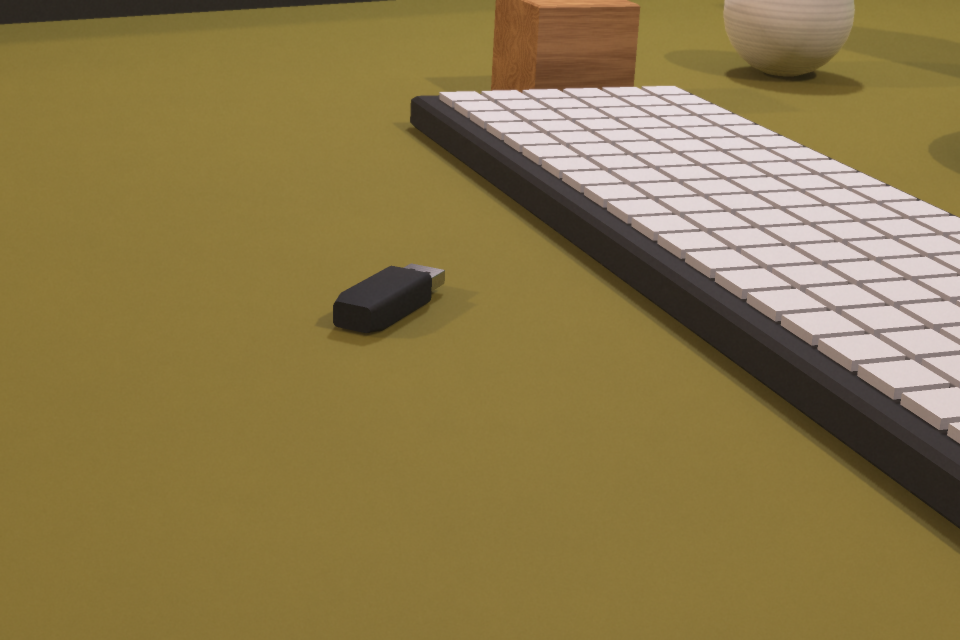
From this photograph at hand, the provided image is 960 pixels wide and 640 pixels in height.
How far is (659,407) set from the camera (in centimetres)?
42.6

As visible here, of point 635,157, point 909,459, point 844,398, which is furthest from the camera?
point 635,157

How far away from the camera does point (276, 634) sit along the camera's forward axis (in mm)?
311

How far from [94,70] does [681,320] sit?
0.406 metres

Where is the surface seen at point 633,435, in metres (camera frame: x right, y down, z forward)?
(0.038, 0.029, 0.408)

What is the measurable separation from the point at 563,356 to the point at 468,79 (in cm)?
37.7

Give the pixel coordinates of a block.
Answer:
(564, 44)

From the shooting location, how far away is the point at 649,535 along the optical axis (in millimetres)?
357

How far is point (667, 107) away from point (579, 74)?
2.48 inches

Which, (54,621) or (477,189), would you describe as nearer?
(54,621)

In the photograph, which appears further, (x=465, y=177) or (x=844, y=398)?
(x=465, y=177)

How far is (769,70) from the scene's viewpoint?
0.846 m

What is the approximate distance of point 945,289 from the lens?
47.6cm

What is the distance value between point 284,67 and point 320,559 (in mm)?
511

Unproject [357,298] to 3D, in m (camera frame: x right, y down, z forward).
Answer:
(-0.035, -0.006, 0.466)

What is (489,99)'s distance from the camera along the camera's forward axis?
695 millimetres

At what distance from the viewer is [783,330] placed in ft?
1.458

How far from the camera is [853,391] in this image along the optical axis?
0.405 meters
